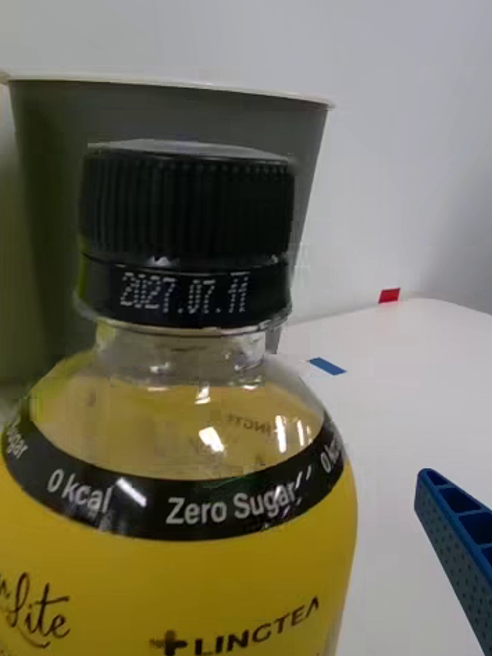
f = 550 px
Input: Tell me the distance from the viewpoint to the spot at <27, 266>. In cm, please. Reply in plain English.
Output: Along the camera's viewing axis, the spot at <27, 266> is 39.8 cm out.
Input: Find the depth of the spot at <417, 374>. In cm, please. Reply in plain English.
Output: The spot at <417, 374> sits 53.0 cm from the camera.
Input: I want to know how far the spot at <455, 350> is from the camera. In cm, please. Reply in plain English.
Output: Measured from the camera, the spot at <455, 350> is 59.9 cm away.
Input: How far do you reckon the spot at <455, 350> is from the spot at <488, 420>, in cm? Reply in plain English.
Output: The segment joining the spot at <455, 350> and the spot at <488, 420> has a length of 16.1 cm.
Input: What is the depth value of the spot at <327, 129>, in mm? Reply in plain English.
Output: From where the picture was taken, the spot at <327, 129> is about 567 mm away.
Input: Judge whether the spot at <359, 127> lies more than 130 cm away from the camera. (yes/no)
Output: No.
